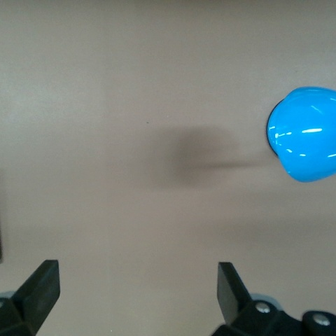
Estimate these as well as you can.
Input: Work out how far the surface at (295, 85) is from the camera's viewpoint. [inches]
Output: about 21.6 inches
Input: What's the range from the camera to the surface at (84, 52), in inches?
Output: about 20.5 inches
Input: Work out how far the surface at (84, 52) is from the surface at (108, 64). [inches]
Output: about 2.1 inches
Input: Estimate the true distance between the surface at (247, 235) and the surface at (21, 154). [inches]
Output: about 19.7 inches
